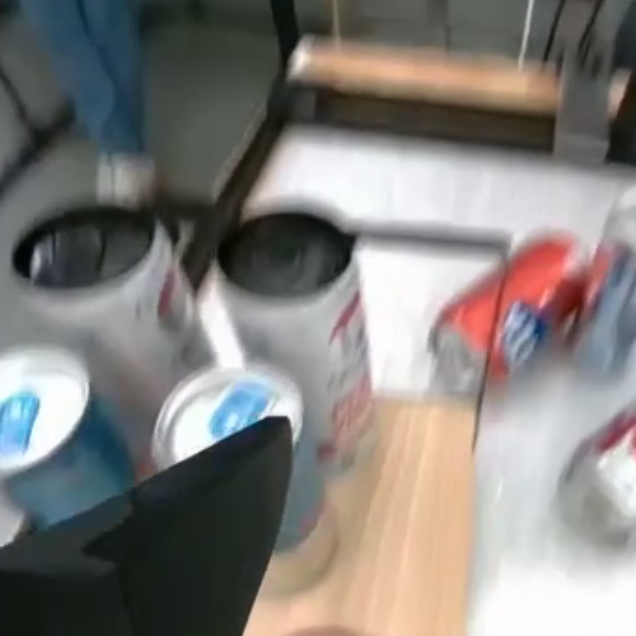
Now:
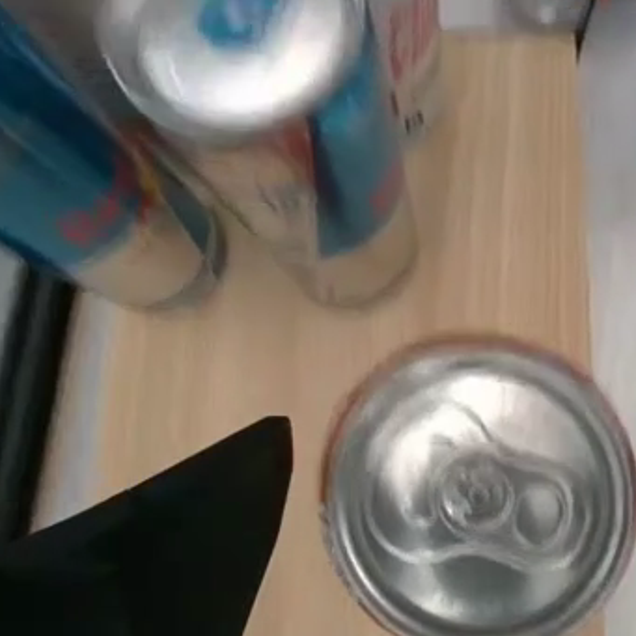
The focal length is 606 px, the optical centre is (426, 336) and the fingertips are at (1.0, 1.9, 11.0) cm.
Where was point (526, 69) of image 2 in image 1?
[437, 430]
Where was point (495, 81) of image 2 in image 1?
[414, 435]
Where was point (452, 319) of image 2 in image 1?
[353, 622]
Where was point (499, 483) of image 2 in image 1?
out of view
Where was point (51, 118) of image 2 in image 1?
[106, 453]
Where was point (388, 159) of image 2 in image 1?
[316, 493]
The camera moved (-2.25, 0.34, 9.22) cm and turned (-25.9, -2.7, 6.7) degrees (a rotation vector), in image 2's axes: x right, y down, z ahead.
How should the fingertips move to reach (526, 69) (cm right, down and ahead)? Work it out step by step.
Same point in image 1: (437, 430)
Lens distortion: small
With the camera's turn undone = (437, 430) rotated by (25.9, 2.7, -6.7) degrees = (462, 146)
Shift in y = 146 - 69 = 77 px
Pixels from centre = 146 - 336 = -190 px
Depth = (focal length * move down - pixels from centre * move ahead) / shift = (606 * 0.34 - (-190) * 9.22) / 77 = (206.04 - (-1751.8)) / 77 = 1957.84 / 77 = 25.4 cm
Right of the camera = (x - centre x) * depth / focal length = (526 - 426) * 25.4 / 606 = 4.2 cm
Down from the camera = (y - centre y) * depth / focal length = (69 - 336) * 25.4 / 606 = -11.2 cm
From the fingertips = (right, down, depth) - fingertips = (4.2, -11.2, 25.4) - (1.0, 1.9, 11.0) = (3.2, -13.1, 14.4) cm
If I closed now, would that point be between the fingertips? no
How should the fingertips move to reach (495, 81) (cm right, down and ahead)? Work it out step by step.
Same point in image 1: (414, 435)
Lens distortion: small
With the camera's turn undone = (414, 435) rotated by (25.9, 2.7, -6.7) degrees = (438, 155)
Shift in y = 155 - 81 = 74 px
Pixels from centre = 155 - 336 = -181 px
Depth = (focal length * move down - pixels from centre * move ahead) / shift = (606 * 0.34 - (-181) * 9.22) / 74 = (206.04 - (-1668.82)) / 74 = 1874.86 / 74 = 25.3 cm
Right of the camera = (x - centre x) * depth / focal length = (495 - 426) * 25.3 / 606 = 2.9 cm
Down from the camera = (y - centre y) * depth / focal length = (81 - 336) * 25.3 / 606 = -10.6 cm
From the fingertips = (right, down, depth) - fingertips = (2.9, -10.6, 25.3) - (1.0, 1.9, 11.0) = (1.9, -12.5, 14.3) cm
If I closed now, would that point be between the fingertips? no
